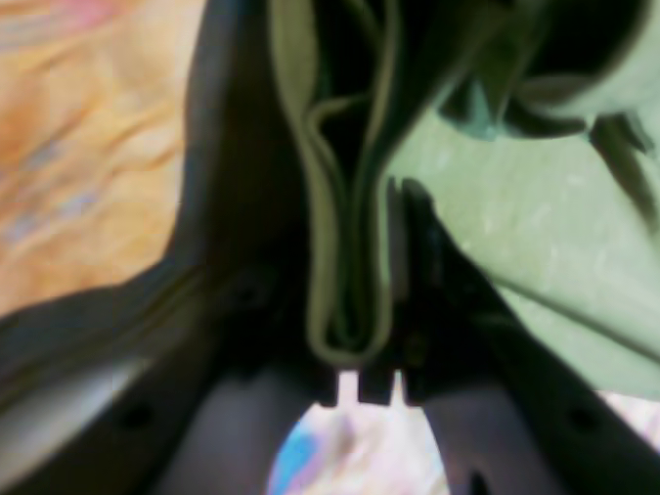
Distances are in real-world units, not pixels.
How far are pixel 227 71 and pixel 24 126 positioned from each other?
32 mm

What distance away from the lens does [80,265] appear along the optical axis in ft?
0.283

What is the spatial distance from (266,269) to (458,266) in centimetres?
3.2

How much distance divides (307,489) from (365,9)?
0.102 metres

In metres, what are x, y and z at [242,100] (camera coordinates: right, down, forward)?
(-0.015, -0.026, 0.094)

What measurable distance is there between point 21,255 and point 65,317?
0.038 feet

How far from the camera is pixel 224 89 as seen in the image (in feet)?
0.302

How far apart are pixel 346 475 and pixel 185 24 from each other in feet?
0.336

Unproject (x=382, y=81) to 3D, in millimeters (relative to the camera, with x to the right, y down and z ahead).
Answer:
(10, -31, 97)

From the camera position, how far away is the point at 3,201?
7.9 centimetres

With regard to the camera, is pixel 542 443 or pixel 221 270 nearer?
pixel 542 443

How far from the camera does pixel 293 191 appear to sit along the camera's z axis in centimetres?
9.9

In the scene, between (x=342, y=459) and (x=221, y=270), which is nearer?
(x=221, y=270)

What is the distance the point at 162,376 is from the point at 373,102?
5.9cm

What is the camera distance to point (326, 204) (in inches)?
3.62

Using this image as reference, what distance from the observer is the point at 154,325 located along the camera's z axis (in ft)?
0.312

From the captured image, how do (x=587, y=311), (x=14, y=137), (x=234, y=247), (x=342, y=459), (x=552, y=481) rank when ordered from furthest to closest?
(x=587, y=311), (x=342, y=459), (x=234, y=247), (x=14, y=137), (x=552, y=481)

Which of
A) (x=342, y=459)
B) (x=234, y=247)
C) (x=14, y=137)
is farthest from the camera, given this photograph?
(x=342, y=459)

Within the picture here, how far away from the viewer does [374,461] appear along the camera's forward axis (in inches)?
5.16

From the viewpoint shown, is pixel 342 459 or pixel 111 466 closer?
pixel 111 466

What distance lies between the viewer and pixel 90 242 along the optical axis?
86 mm

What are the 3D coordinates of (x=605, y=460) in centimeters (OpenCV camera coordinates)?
(3.0, 2.3, 5.5)

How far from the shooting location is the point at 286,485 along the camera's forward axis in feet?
0.389
